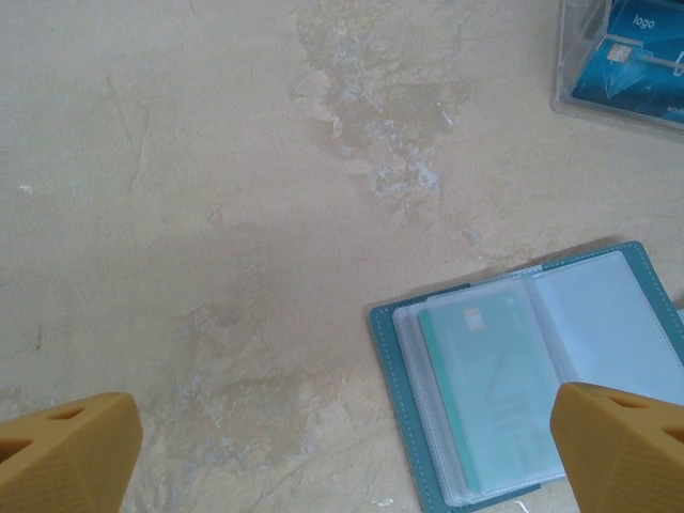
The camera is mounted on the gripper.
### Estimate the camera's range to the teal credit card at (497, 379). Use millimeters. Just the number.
204

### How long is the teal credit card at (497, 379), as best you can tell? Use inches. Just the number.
4

